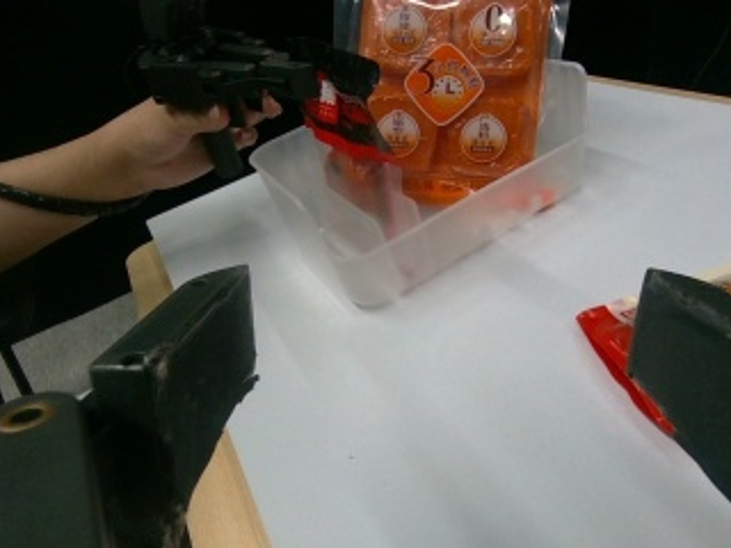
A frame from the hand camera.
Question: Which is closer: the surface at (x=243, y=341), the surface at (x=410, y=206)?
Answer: surface at (x=243, y=341)

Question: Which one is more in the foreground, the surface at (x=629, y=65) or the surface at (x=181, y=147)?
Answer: surface at (x=181, y=147)

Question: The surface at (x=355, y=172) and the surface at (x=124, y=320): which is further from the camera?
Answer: surface at (x=124, y=320)

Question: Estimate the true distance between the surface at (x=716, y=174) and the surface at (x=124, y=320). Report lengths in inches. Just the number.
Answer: 62.7

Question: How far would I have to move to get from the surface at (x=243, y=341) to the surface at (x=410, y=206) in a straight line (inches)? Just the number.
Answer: 9.8

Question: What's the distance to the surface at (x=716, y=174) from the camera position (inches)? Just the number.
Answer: 14.1

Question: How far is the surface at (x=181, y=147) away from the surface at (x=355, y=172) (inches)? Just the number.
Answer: 6.4

